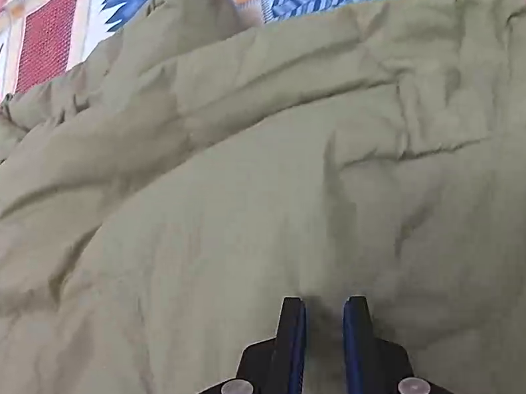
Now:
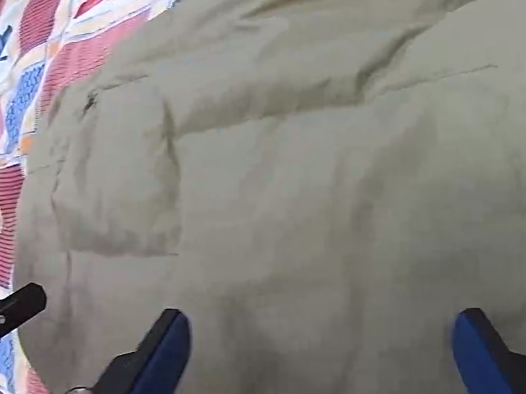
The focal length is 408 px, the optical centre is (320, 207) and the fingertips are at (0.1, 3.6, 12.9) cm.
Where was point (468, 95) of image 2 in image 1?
[114, 299]
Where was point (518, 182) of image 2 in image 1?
[142, 381]
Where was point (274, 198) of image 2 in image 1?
[13, 384]
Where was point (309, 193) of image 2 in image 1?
[28, 383]
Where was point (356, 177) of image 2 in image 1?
[50, 374]
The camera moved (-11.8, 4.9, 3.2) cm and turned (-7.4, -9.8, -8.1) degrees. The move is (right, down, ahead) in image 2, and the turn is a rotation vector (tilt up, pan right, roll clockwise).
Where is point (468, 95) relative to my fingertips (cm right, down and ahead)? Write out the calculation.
In image 1: (114, 299)
Lens distortion: too large to triangulate
Depth by eye ≈ 13.9 cm
Right of the camera ≈ 5.4 cm
Down from the camera ≈ -4.1 cm
From the fingertips = (right, down, depth) - fingertips = (5.4, -4.1, 13.9) - (0.1, 3.6, 12.9) = (5.3, -7.7, 1.0) cm
Between the fingers? no
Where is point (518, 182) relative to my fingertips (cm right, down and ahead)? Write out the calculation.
In image 1: (142, 381)
Lens distortion: too large to triangulate
Depth by eye ≈ 12.6 cm
Right of the camera ≈ 6.7 cm
Down from the camera ≈ -0.8 cm
From the fingertips = (right, down, depth) - fingertips = (6.7, -0.8, 12.6) - (0.1, 3.6, 12.9) = (6.6, -4.4, -0.3) cm
Between the fingers? no
